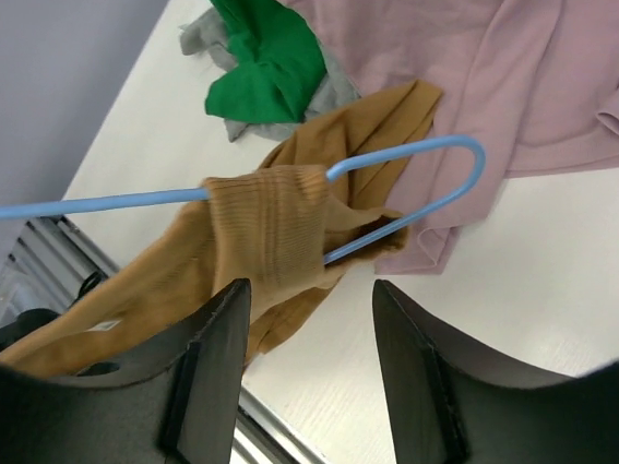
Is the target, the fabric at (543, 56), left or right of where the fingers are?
Right

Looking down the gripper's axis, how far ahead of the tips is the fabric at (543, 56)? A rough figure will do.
About 26 cm

